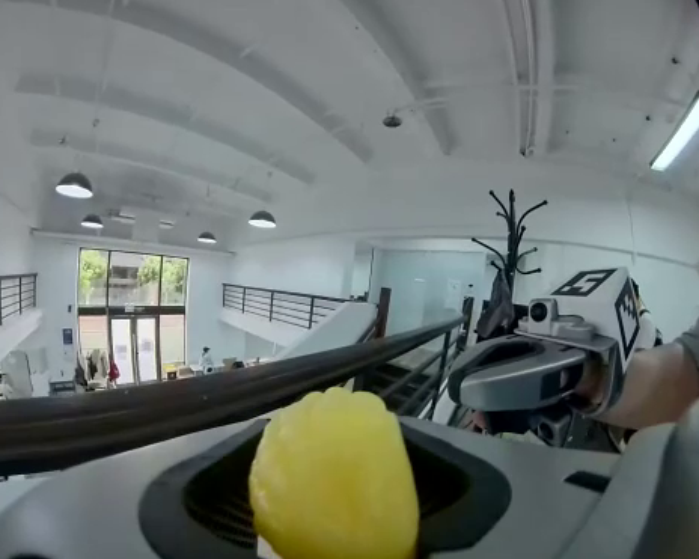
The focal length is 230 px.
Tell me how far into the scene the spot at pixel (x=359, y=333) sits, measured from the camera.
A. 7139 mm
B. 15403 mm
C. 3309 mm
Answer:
C
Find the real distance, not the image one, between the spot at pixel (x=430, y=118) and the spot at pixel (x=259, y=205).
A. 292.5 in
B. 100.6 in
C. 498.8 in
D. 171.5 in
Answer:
D
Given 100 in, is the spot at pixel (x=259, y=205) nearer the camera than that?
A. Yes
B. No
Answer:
B
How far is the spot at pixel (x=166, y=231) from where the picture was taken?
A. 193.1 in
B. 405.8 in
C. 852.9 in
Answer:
A
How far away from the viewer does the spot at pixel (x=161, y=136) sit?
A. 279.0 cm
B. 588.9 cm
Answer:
A
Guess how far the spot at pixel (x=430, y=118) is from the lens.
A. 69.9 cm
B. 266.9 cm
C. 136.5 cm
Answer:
B
